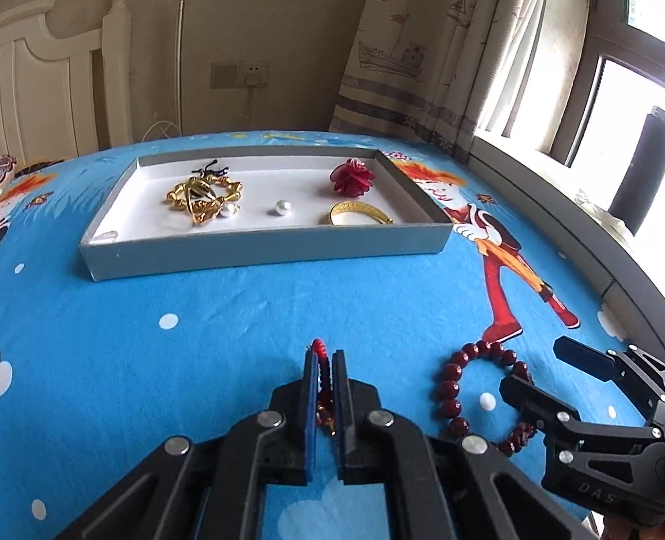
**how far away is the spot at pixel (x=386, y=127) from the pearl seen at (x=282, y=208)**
Around 0.535 metres.

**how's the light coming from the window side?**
Bright daylight comes in from the right and the window panes are blown out to white.

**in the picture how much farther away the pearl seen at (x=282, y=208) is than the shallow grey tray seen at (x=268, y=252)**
Looks like 0.050 metres.

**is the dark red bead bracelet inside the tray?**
No, it's lying on the blue cloth outside the tray.

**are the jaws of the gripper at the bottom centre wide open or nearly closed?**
nearly closed

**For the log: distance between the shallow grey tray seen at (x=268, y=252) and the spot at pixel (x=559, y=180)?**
Estimated: 0.487 metres.

